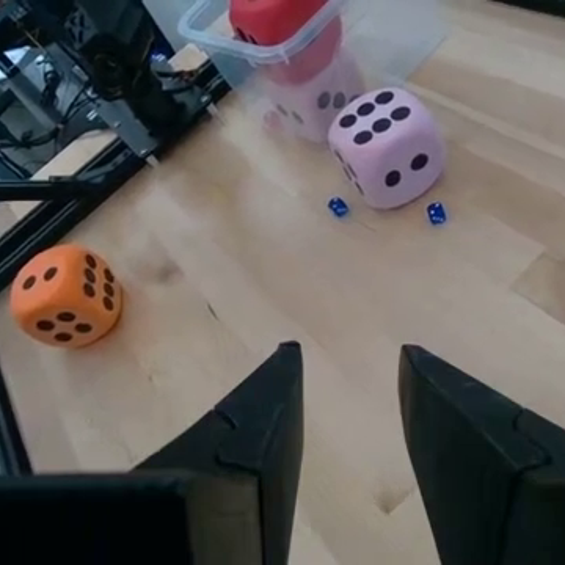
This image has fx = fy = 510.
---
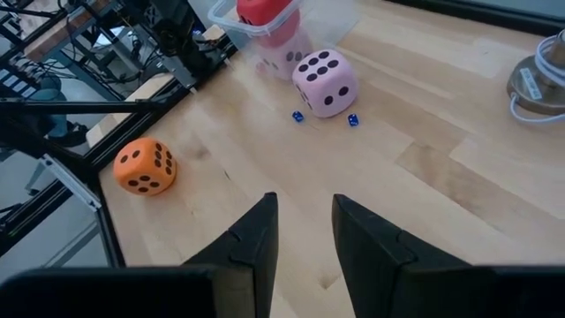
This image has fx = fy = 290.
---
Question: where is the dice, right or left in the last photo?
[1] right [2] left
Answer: [2]

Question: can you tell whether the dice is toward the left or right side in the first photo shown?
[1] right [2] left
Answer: [2]

